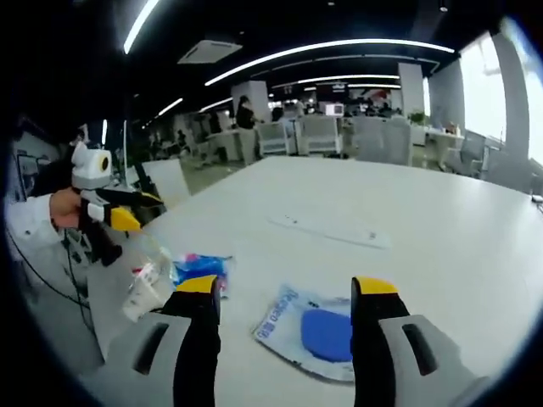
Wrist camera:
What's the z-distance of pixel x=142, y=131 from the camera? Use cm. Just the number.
382.8
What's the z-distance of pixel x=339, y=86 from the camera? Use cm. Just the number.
265.4
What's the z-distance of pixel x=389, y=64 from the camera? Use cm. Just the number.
338.2
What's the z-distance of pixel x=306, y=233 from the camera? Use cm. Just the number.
41.7
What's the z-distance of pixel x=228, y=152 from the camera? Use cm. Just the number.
429.0
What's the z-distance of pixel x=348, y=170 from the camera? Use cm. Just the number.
74.6
